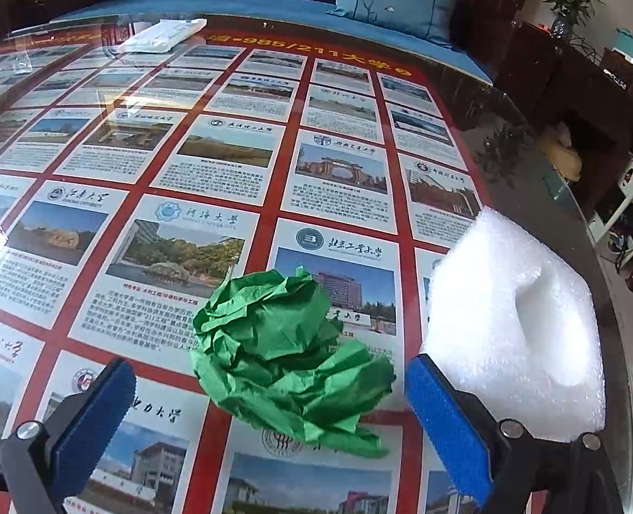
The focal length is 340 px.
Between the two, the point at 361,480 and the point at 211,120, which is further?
the point at 211,120

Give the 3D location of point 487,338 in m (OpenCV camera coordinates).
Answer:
(0.058, 0.027, 0.100)

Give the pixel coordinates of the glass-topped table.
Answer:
[519, 163]

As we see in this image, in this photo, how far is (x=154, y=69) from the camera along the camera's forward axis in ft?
0.969

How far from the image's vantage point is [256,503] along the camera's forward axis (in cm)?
9.7

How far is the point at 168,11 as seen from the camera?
0.818 metres

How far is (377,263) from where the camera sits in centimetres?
18.0

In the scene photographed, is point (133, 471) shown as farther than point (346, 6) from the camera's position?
No

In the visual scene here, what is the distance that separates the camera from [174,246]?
15.9 centimetres

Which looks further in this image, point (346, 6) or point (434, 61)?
point (346, 6)

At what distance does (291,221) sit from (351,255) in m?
0.038

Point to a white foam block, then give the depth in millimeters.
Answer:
(514, 320), 100 millimeters

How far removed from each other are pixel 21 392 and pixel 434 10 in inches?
58.85

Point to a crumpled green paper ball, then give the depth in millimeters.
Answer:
(287, 357), 116 millimeters

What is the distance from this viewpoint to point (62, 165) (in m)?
0.179

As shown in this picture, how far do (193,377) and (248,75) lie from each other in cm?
30.4

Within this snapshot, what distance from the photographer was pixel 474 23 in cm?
106.3

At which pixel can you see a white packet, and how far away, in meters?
(160, 35), 0.334 meters

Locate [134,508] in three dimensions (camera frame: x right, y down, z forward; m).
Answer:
(-0.063, 0.093, 0.083)

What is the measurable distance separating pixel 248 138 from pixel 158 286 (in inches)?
5.32

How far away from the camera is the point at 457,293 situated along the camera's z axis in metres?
0.121
